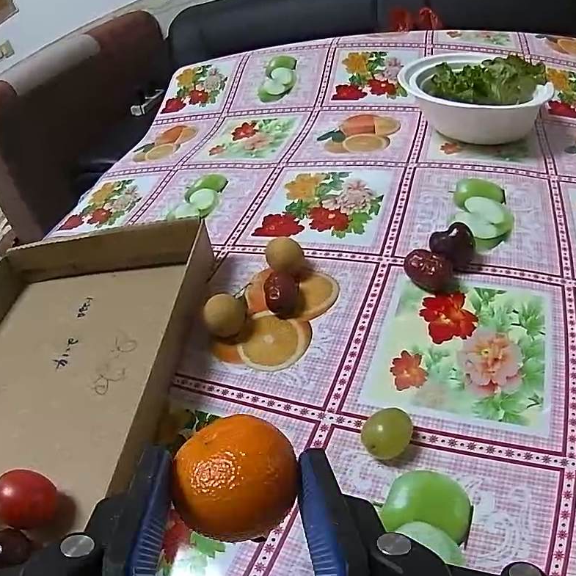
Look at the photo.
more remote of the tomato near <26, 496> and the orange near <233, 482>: tomato
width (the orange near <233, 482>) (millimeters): 32
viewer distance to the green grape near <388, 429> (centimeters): 18.6
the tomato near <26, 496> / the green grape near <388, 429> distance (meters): 0.175
